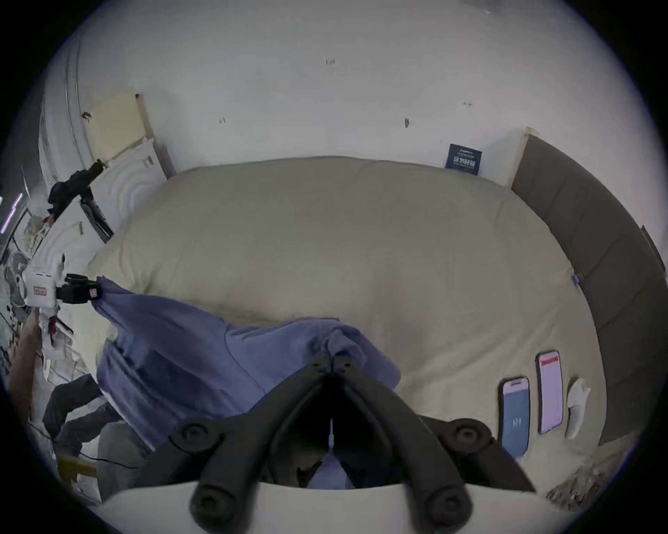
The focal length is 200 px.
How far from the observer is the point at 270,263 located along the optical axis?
0.398 metres

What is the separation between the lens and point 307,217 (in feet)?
1.633

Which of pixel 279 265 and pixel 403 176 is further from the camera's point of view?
pixel 403 176

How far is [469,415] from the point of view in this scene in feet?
0.630

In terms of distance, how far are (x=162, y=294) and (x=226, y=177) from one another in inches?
26.09

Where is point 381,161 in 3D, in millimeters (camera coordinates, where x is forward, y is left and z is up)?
(800, -214, 483)

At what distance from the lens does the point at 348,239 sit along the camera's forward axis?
0.437m

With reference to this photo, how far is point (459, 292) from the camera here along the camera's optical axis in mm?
326

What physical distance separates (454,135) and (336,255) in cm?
83.8

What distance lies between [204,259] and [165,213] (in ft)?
1.591

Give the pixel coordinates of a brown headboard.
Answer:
[594, 259]

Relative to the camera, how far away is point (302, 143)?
855mm

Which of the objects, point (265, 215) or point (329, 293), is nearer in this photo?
point (329, 293)

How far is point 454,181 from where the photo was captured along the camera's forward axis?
0.656 metres

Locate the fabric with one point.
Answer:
(203, 357)

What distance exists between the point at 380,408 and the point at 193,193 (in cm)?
99.6

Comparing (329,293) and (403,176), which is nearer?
(329,293)

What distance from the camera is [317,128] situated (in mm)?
787

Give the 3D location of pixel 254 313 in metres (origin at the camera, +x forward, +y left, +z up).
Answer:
(0.325, 0.140, -0.080)
